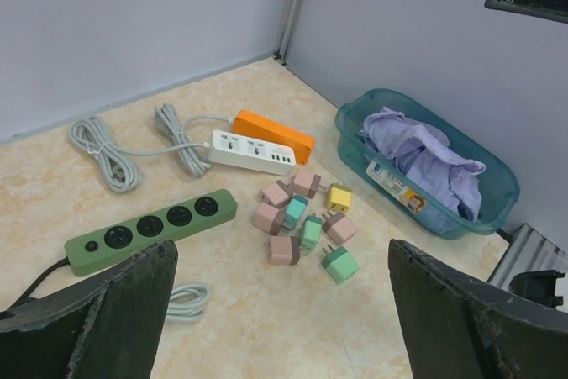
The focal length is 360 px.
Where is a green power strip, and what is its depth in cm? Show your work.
Location: (150, 226)
Edge pixels: (68, 261), (233, 198)
Apparent size = sqrt((233 - 68)**2 + (261 - 198)**2) = 177 px
Real size ~ 24.6 cm
Depth = focal length * real size / apparent size = 360 * 24.6 / 177 = 50.0 cm
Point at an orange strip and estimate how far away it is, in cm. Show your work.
Location: (274, 134)
Edge pixels: (235, 119), (311, 153)
Apparent size = sqrt((311 - 235)**2 + (153 - 119)**2) = 83 px
Real size ~ 15.9 cm
Depth = focal length * real size / apparent size = 360 * 15.9 / 83 = 69.0 cm
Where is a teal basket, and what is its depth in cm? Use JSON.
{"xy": [507, 180], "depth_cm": 72.3}
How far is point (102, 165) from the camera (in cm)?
57.5
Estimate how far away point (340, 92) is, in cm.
95.0
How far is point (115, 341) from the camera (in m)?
0.096
